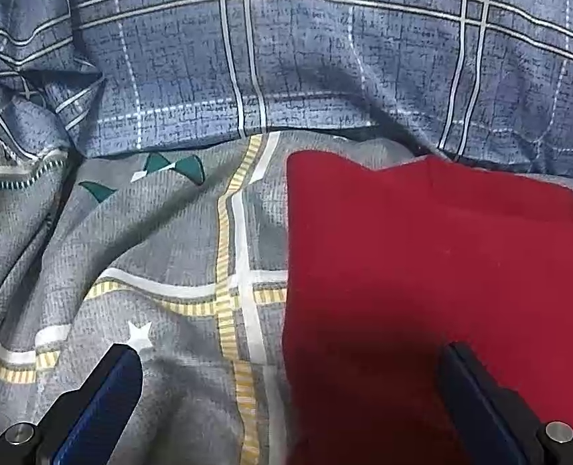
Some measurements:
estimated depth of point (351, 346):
13.1 centimetres
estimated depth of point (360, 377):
12.4 centimetres
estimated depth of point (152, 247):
19.8 centimetres
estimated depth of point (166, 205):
21.4 centimetres
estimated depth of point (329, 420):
11.9 centimetres
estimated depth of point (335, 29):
23.1 centimetres
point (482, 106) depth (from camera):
25.4 centimetres
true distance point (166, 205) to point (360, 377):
13.8 centimetres
